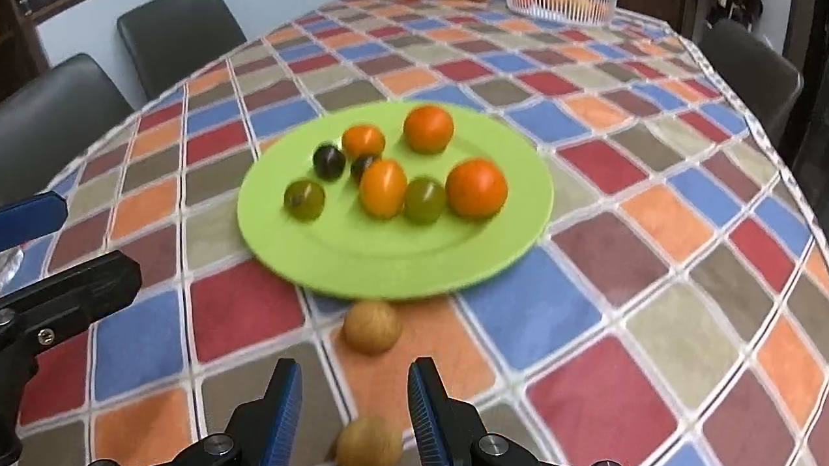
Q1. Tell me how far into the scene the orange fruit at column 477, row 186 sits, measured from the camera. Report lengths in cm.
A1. 23.2 centimetres.

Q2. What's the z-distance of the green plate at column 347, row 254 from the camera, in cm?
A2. 24.0 centimetres.

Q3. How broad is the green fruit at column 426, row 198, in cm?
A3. 2.6 centimetres.

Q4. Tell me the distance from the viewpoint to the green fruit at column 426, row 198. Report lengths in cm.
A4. 24.1 centimetres.

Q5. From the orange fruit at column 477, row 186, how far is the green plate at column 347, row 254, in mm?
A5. 89 millimetres.

